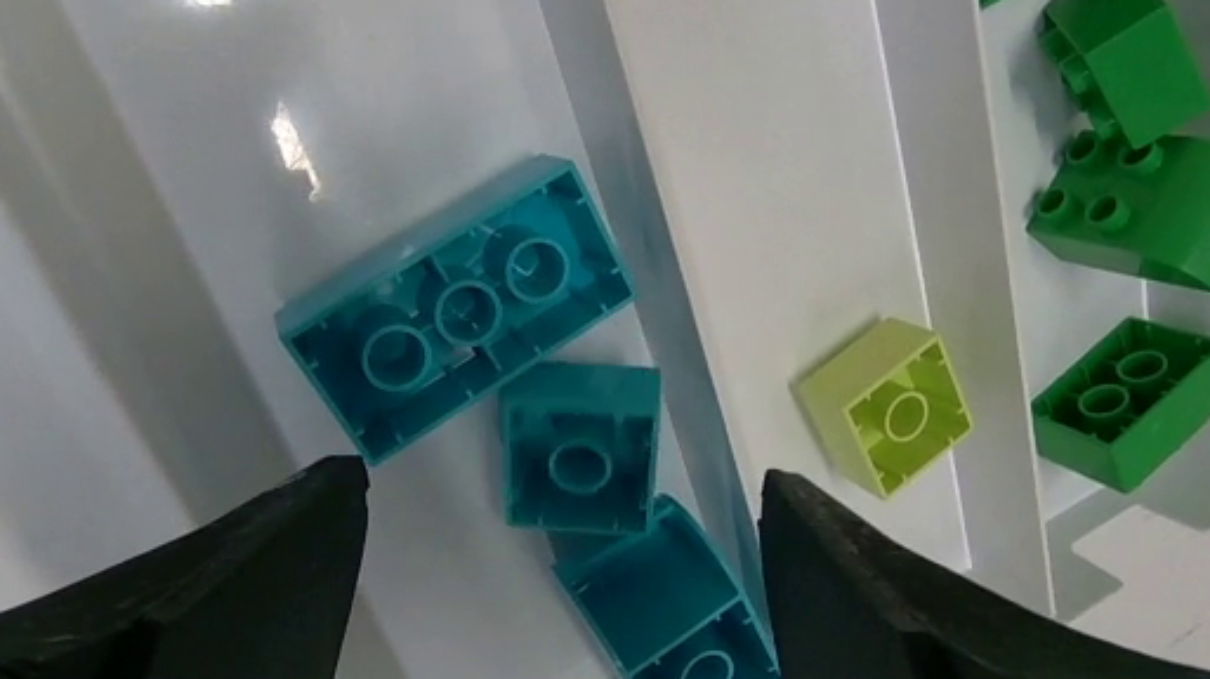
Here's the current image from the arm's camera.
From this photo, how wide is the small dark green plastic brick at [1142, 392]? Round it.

Approx. 4 cm

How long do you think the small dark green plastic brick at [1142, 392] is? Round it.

Approx. 5 cm

